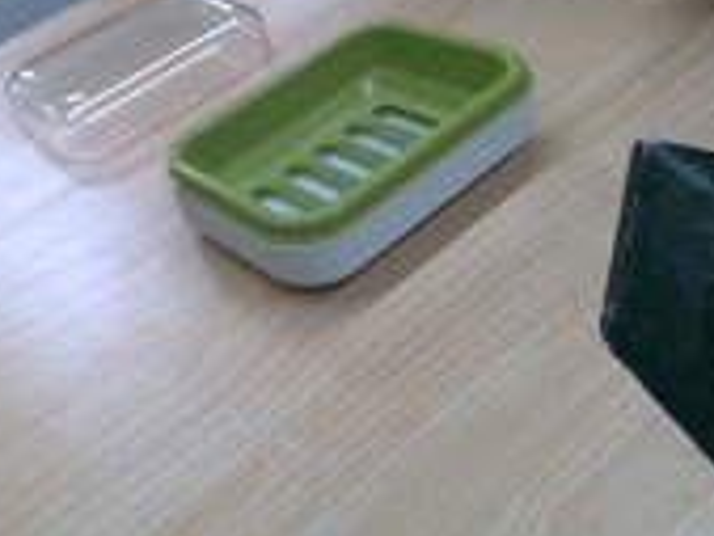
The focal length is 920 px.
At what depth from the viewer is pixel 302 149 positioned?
0.38 metres

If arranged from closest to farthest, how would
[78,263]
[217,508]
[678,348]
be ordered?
[678,348] < [217,508] < [78,263]

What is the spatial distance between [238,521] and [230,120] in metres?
0.16

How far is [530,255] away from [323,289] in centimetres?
7.2

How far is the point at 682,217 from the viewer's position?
0.314ft

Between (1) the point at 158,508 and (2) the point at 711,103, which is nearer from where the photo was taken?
(1) the point at 158,508

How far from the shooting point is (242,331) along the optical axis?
0.33 meters

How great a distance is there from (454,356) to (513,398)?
0.02 m

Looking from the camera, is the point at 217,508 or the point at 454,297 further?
the point at 454,297

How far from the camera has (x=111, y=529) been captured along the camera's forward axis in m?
0.28

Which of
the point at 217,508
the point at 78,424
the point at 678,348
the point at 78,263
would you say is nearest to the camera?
the point at 678,348

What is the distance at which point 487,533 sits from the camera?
0.26 meters

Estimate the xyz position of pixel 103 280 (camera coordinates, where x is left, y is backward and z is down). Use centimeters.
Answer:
(10.3, -36.5, 0.6)

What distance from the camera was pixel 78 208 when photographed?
40.7 centimetres

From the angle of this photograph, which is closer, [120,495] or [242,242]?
[120,495]

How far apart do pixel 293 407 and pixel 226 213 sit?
0.07m

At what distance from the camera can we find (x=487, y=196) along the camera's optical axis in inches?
14.42

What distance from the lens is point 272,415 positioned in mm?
301

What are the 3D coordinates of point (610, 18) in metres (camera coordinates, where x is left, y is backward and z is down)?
(-0.114, -0.449, -0.116)

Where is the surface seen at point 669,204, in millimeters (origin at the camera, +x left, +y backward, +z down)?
(-29, -97, -6)

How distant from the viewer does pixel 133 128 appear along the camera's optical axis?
1.441ft

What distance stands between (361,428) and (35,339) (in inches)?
5.31
